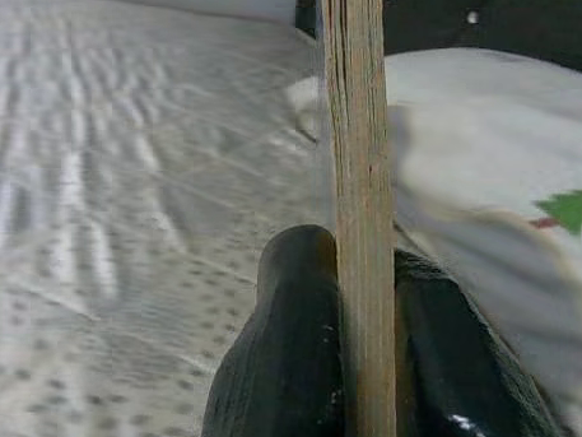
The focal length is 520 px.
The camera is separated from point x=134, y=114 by 67 centimeters.
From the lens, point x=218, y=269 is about 42 centimeters away.
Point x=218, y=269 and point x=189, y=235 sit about 5 centimeters from each other.
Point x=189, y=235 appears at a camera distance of 46 centimeters.
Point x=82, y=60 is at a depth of 82 centimeters.
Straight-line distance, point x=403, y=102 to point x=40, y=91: 46 centimeters.
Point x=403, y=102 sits 54 centimeters from the camera.
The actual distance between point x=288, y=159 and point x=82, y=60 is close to 40 centimeters.
